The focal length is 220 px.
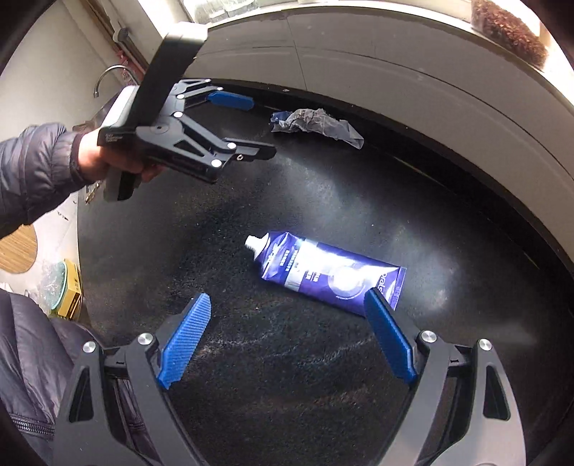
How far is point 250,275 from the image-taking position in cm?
22.2

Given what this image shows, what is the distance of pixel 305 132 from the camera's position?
0.29m

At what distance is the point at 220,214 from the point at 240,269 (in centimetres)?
7.9

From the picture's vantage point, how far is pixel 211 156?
152mm

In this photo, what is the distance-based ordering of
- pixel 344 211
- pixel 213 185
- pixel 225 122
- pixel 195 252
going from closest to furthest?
pixel 344 211, pixel 195 252, pixel 213 185, pixel 225 122

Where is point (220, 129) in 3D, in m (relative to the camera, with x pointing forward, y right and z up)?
(0.348, -0.122, 0.188)

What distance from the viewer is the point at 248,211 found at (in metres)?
0.26

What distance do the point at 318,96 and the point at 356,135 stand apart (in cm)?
8.3

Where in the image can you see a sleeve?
(32, 168)

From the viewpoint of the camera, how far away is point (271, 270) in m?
0.20

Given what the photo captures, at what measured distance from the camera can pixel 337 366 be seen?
166 millimetres

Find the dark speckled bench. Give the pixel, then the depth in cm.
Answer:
(287,358), 17.9 cm

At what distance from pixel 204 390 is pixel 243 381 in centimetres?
5.1

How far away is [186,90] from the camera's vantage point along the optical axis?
0.602 ft

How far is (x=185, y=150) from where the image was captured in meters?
0.15

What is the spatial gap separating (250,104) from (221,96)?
0.04 meters

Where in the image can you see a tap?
(116, 67)

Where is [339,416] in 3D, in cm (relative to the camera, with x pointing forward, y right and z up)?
(14.4, 4.6, -16.4)

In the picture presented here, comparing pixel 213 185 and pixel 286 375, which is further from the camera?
pixel 213 185

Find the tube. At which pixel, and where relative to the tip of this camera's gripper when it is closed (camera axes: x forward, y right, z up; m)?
(323, 272), offset (0.063, 0.029, 0.003)

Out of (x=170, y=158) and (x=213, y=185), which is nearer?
(x=170, y=158)
